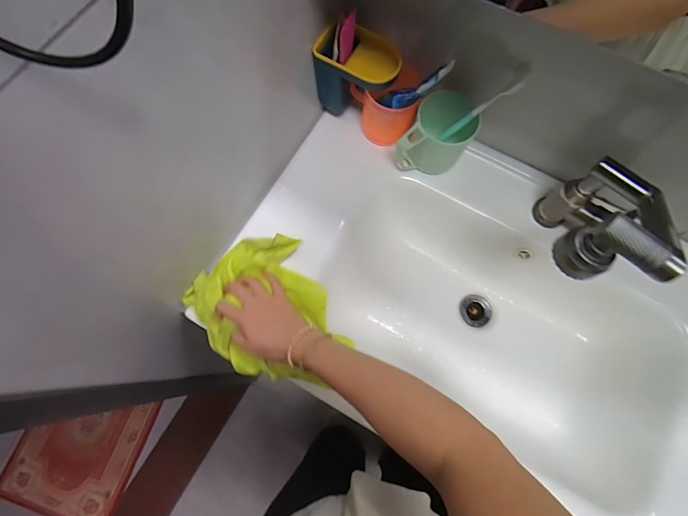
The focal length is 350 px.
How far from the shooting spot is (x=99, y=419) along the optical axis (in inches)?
45.59

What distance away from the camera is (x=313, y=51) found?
0.464 meters

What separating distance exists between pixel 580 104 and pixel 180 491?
4.753 ft

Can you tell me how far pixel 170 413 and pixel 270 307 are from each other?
99.1 centimetres

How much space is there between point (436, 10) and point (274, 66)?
26.5cm

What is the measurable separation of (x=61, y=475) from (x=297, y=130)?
1320mm

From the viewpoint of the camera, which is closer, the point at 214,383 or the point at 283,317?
the point at 283,317

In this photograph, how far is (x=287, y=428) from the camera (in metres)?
1.289

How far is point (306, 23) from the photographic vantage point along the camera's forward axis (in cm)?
43.4

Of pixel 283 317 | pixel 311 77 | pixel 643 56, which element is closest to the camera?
pixel 283 317

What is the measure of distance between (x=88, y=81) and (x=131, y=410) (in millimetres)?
1264

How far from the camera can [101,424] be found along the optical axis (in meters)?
1.159

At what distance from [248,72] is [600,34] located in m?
0.506

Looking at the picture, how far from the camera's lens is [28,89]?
0.206 meters

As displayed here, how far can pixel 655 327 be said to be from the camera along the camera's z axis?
529 millimetres

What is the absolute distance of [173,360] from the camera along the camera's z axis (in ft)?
1.750

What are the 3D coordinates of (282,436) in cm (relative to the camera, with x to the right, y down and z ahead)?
(-22.8, 65.8, 128.3)

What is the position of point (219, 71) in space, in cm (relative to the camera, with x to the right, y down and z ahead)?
(-12.9, -19.5, 36.2)

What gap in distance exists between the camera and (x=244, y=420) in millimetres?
1232

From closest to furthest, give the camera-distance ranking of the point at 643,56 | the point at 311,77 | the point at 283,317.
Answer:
the point at 283,317
the point at 311,77
the point at 643,56

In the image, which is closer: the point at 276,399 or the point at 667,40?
the point at 667,40

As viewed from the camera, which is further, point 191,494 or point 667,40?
point 191,494

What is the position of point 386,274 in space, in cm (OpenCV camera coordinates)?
(7.6, 2.9, 62.0)
